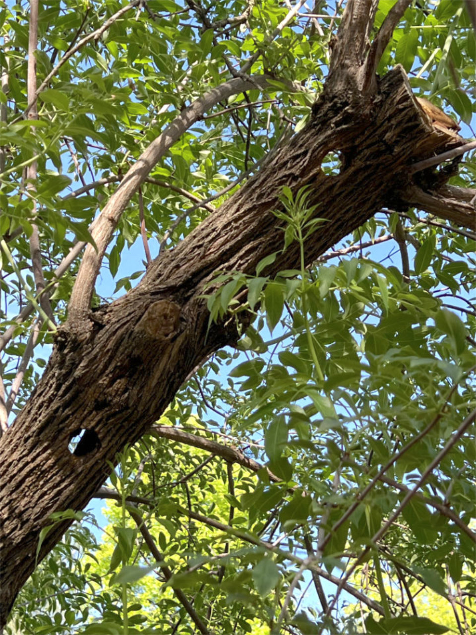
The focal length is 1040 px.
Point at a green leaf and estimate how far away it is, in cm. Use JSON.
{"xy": [273, 303], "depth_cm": 147.5}
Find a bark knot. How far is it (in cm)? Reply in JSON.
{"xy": [160, 320], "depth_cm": 175.7}
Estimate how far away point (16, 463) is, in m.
1.73
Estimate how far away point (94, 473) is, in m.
1.74
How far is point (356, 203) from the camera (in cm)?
182.1
